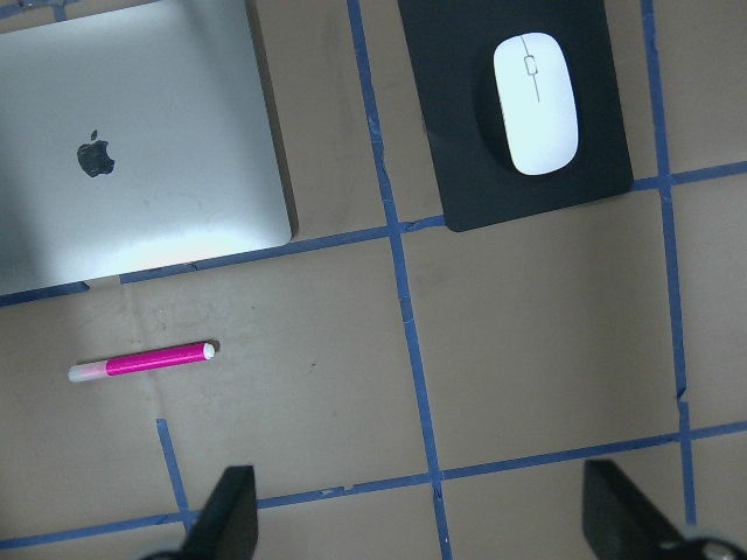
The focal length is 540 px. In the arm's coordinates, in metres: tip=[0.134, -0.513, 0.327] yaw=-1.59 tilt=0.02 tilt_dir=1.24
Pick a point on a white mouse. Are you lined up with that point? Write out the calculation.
White mouse: at (532, 81)
Going straight down, the gripper lands at: (395, 304)
Offset right in the image ~ 0.113 m
Offset up in the image ~ 0.184 m
Image right, in the arm's axes = (cos(yaw), sin(yaw)) = (cos(-1.59), sin(-1.59)) = (-0.019, -1.000)
Image up, in the arm's axes = (-sin(yaw), cos(yaw)) = (1.000, -0.019)
Move = offset right * image right + offset up * image up = 0.113 * (-0.019, -1.000) + 0.184 * (1.000, -0.019) = (0.182, -0.116) m
New position = tip + move = (0.134, -0.513) + (0.182, -0.116) = (0.316, -0.629) m
Distance to move = sqrt(0.182**2 + (-0.116)**2) = 0.216 m
Lined up (within 0.02 m)? 0.216 >= 0.02, so no
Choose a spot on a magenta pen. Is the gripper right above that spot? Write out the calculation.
Magenta pen: at (201, 350)
Going straight down, the gripper lands at: (395, 304)
Offset right in the image ~ -0.176 m
Offset up in the image ~ -0.036 m
Image right, in the arm's axes = (cos(yaw), sin(yaw)) = (cos(-1.59), sin(-1.59)) = (-0.019, -1.000)
Image up, in the arm's axes = (-sin(yaw), cos(yaw)) = (1.000, -0.019)
Move = offset right * image right + offset up * image up = -0.176 * (-0.019, -1.000) + (-0.036) * (1.000, -0.019) = (-0.033, 0.177) m
New position = tip + move = (0.134, -0.513) + (-0.033, 0.177) = (0.101, -0.336) m
Distance to move = sqrt((-0.033)**2 + 0.177**2) = 0.180 m
Lined up (within 0.02 m)? 0.180 >= 0.02, so no
